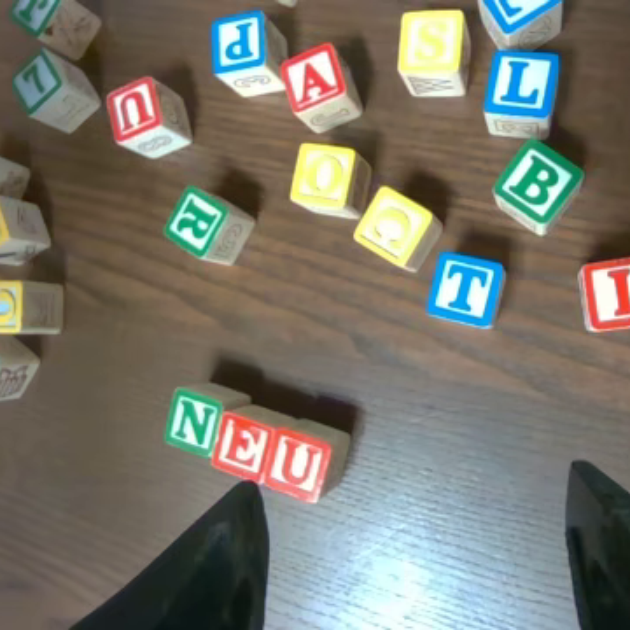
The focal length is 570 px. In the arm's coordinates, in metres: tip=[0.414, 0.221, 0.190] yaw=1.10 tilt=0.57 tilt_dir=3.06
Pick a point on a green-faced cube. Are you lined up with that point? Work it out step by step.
Green-faced cube: at (541, 177)
Going straight down, the gripper lands at: (493, 419)
Error right in the image ≈ 0.026 m
Error up in the image ≈ 0.110 m
Image right, in the arm's axes = (cos(yaw), sin(yaw)) = (cos(1.10), sin(1.10)) = (0.454, 0.891)
Image up, in the arm's axes = (-sin(yaw), cos(yaw)) = (-0.891, 0.454)
Move = error right × image right + error up × image up = 0.026 × (0.454, 0.891) + 0.110 × (-0.891, 0.454) = (-0.086, 0.073) m
New position = tip + move = (0.414, 0.221) + (-0.086, 0.073) = (0.328, 0.294) m
Length of the move = √((-0.086)² + 0.073²) = 0.113 m
Lined up (within 0.02 m)? 0.113 ≥ 0.02, so no
